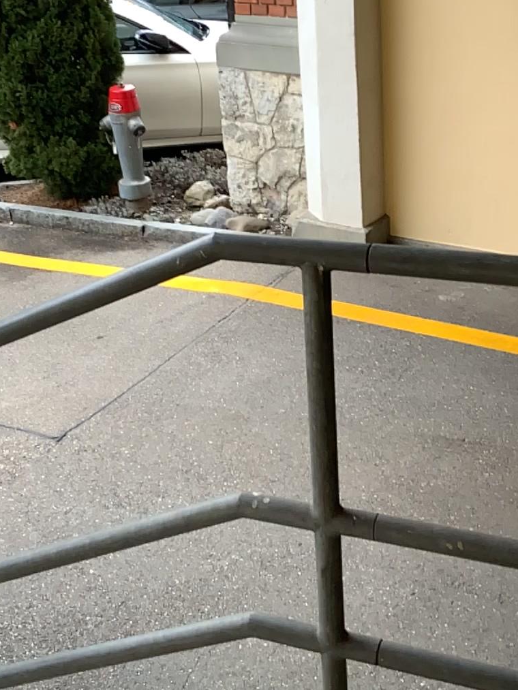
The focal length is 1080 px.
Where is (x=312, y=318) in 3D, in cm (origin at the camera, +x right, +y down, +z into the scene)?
(8, -4, 155)

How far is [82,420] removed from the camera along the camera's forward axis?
484 cm

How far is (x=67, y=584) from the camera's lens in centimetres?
369

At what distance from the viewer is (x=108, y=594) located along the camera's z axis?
365 cm

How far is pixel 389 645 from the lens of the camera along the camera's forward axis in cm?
178

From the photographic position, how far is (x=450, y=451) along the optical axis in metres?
4.38

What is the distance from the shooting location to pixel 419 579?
3.67 metres

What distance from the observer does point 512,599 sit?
351cm

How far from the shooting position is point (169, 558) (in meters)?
3.86

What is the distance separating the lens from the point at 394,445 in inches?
176

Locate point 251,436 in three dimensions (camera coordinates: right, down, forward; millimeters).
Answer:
(-31, 381, 4619)
